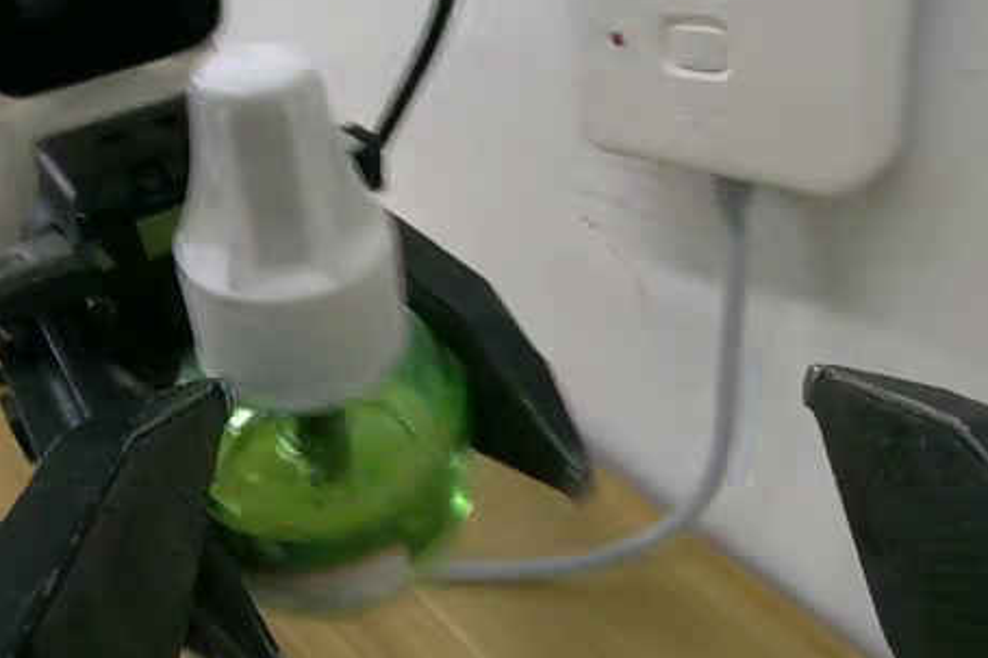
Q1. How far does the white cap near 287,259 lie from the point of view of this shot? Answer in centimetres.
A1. About 10.1 centimetres from the camera.

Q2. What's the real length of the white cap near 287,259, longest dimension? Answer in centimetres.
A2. Approximately 4.7 centimetres.

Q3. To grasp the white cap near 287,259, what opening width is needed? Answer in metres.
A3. 0.027 metres

